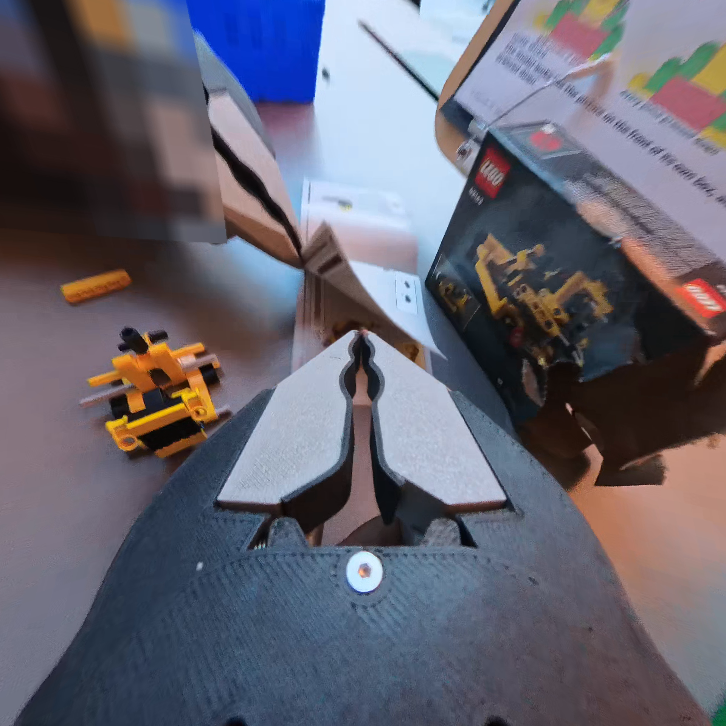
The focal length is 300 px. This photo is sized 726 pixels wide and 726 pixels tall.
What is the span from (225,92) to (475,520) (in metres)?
0.24

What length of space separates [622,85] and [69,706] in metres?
0.33

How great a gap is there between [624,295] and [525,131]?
0.10m

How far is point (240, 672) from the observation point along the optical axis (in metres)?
0.04

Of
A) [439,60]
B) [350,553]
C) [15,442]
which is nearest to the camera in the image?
[350,553]

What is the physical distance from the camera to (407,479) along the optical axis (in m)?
0.07

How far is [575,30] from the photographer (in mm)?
202

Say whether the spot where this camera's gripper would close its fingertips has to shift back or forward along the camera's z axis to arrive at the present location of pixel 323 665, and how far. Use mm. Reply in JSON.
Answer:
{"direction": "back", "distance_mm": 112}

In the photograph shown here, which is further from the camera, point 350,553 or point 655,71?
point 655,71

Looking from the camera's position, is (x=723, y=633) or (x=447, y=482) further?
(x=723, y=633)

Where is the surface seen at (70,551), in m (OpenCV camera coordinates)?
(-0.140, 0.090, 0.146)

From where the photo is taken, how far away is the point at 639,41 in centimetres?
18.3

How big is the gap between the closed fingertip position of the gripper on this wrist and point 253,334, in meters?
0.10

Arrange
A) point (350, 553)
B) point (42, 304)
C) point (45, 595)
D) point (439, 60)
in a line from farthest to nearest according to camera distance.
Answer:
point (439, 60) > point (42, 304) > point (45, 595) > point (350, 553)

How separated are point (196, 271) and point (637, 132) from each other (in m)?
0.31

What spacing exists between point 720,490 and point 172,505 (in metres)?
0.34

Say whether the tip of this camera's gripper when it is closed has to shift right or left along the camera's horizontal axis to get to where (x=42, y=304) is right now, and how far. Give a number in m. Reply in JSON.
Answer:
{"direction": "left", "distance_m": 0.213}

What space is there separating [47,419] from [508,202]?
0.28 metres

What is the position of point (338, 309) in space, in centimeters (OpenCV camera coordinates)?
(-1.9, -4.1, 23.6)

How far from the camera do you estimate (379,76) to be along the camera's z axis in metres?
0.45

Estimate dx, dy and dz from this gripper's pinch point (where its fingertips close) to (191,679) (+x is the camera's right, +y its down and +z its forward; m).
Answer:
(-0.022, 0.055, -0.113)

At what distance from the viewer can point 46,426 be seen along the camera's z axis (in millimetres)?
169

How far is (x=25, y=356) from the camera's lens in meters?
0.18

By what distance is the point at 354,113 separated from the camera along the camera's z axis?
1.278ft

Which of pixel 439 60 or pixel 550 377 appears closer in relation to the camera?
pixel 550 377

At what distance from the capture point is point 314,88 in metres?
0.37

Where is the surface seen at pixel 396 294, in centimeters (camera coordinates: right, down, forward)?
(2.7, -5.6, 25.0)
